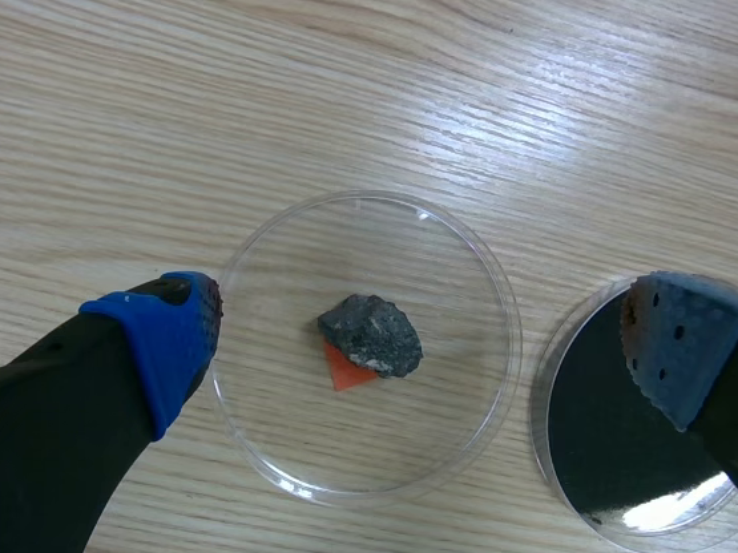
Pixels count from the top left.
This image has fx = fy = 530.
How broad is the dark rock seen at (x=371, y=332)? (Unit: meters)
The dark rock seen at (x=371, y=332): about 0.03 m.

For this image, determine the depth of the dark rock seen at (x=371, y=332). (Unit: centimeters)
That's 15 cm.

